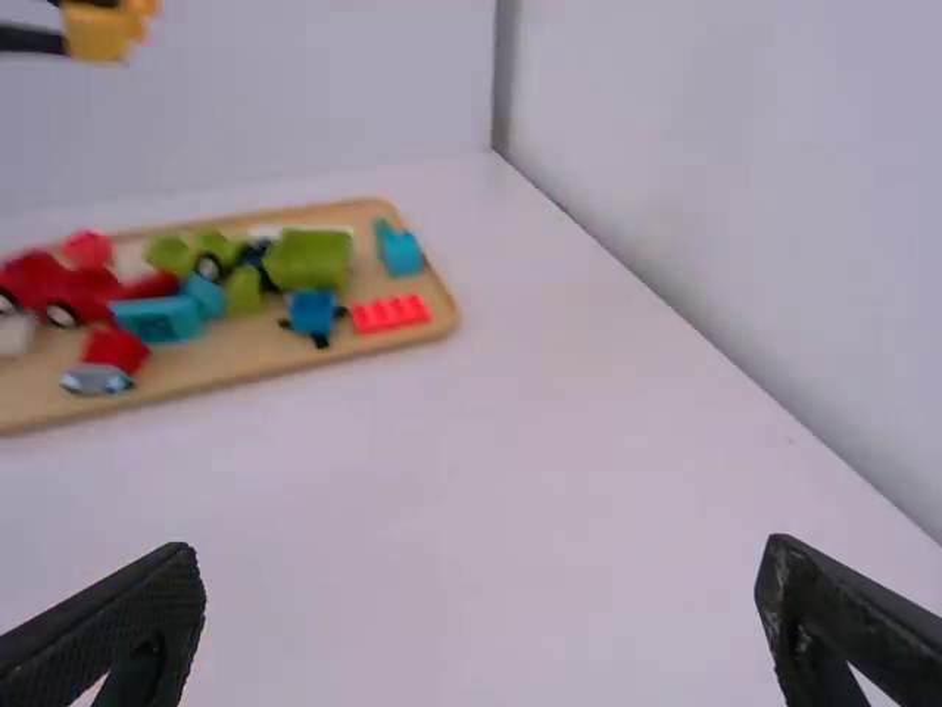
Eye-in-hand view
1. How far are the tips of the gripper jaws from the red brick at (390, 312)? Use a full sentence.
The Euclidean distance from the gripper fingertips to the red brick at (390, 312) is 16.3 in.
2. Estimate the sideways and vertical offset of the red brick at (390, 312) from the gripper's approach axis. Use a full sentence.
The alignment correction needed for the red brick at (390, 312) in the gripper's frame is 2.9 in left and 4.2 in down.
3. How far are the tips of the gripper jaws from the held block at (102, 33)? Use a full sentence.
The Euclidean distance from the gripper fingertips to the held block at (102, 33) is 12.3 in.
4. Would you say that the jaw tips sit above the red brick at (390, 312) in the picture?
No.
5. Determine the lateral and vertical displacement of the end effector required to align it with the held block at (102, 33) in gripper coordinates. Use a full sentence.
Aligning the claw with the held block at (102, 33) in the end effector's frame takes 7.0 in left and 3.7 in up.
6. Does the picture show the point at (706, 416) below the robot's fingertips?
No.
